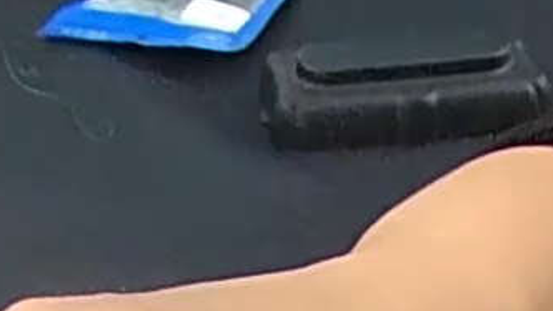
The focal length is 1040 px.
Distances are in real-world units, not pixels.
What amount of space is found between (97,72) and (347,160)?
0.118m

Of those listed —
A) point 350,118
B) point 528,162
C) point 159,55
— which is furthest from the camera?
point 159,55

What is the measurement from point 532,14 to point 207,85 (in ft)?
1.386

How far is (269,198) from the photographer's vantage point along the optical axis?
0.438 meters

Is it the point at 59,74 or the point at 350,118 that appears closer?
the point at 350,118

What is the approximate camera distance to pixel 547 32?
0.846m

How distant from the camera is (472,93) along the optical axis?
411mm

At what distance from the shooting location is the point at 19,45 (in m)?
0.465

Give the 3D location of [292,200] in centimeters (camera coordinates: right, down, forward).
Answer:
(0.7, 1.9, 43.7)

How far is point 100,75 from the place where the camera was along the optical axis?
1.466ft

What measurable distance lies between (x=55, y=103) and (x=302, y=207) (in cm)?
11.6

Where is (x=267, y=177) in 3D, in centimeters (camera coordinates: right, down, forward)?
(-0.4, 0.9, 42.5)

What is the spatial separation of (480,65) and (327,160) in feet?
0.230

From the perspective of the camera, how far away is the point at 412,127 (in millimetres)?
408

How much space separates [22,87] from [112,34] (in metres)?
0.047

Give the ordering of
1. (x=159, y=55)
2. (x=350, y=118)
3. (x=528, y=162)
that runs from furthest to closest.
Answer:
(x=159, y=55) → (x=350, y=118) → (x=528, y=162)

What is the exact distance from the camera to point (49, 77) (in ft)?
1.485

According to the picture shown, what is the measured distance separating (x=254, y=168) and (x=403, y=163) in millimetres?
60

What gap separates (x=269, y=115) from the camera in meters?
0.416

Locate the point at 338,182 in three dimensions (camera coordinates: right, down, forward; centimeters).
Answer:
(2.5, 1.1, 42.3)

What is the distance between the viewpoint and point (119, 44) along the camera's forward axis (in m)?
0.458

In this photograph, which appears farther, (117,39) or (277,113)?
(117,39)
